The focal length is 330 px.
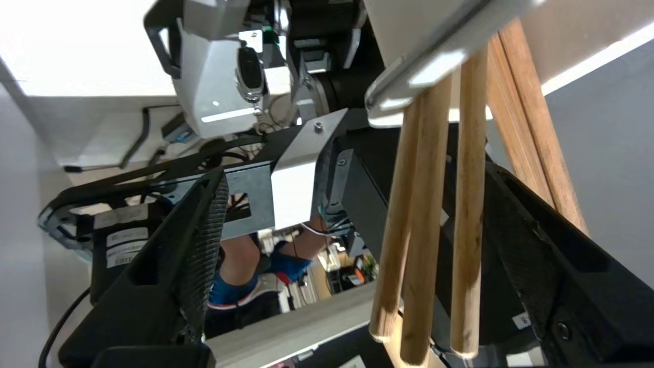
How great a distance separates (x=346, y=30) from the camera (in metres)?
0.551

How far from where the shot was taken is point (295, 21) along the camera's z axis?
0.513 metres

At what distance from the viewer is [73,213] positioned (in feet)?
1.040

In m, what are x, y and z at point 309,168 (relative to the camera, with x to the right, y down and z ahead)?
(-0.016, -0.021, 0.357)

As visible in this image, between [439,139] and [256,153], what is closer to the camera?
[439,139]

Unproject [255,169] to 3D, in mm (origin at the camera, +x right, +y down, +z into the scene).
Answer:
(-70, -19, 339)

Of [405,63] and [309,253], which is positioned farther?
[309,253]

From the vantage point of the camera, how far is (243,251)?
1.138m

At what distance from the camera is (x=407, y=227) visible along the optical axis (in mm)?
96

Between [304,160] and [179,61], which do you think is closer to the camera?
[304,160]

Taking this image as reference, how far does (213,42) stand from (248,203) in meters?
0.243

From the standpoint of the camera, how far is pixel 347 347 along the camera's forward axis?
2.971 feet

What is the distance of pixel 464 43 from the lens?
7.4 cm

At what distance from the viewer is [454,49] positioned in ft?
0.248

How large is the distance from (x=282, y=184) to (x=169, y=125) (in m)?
0.751

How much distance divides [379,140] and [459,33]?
29.5 cm

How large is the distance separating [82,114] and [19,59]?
0.611 ft
